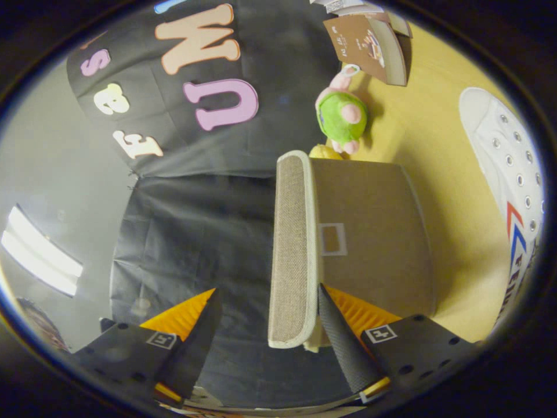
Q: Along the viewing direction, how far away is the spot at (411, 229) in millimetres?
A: I'd say 197 mm.
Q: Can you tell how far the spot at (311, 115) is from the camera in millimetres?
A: The spot at (311, 115) sits about 735 mm away.
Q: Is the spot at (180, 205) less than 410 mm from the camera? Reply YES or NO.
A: NO
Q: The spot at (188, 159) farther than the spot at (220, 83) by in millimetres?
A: The spot at (188, 159) is farther by 446 mm.
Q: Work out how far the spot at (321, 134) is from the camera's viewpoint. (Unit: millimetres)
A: The camera is 818 mm from the spot at (321, 134).
